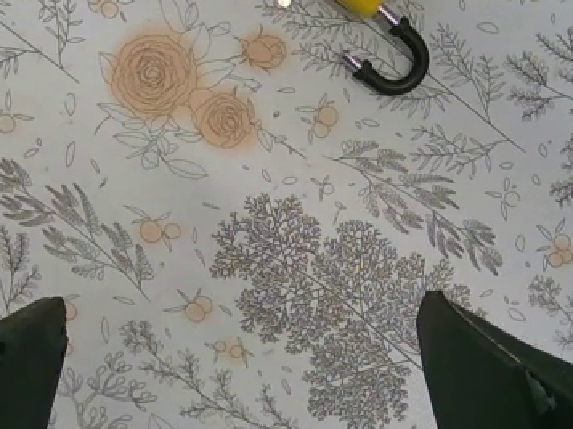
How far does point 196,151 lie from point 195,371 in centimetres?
11.5

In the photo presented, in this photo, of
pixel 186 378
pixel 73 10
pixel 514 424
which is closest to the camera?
pixel 514 424

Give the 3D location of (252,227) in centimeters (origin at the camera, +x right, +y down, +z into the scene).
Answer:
(-1.7, 0.7, 32.3)

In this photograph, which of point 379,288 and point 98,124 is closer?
point 98,124

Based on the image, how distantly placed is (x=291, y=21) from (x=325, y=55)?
0.02 m

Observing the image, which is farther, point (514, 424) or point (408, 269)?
point (408, 269)

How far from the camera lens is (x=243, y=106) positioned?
0.32 m

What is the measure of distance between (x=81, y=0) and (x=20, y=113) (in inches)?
2.46

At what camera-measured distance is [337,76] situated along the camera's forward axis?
0.32 metres

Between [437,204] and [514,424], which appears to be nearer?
[514,424]

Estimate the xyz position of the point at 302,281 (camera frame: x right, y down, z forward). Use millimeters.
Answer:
(8, 35, 329)

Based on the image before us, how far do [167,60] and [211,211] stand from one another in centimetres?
7.8

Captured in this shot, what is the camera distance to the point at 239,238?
323mm

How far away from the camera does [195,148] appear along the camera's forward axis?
0.32 meters

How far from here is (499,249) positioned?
1.109 ft

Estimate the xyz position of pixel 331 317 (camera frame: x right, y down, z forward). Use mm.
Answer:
(23, 54, 332)

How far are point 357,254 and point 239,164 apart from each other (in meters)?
0.08

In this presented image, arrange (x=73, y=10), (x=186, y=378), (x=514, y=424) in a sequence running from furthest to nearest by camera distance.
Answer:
(x=186, y=378) → (x=73, y=10) → (x=514, y=424)

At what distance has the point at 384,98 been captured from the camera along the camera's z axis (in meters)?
0.32

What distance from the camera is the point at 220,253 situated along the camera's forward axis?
0.32 meters

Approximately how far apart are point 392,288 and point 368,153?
0.07 metres

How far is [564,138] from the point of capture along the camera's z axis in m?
0.34

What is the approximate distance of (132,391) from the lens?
1.066ft
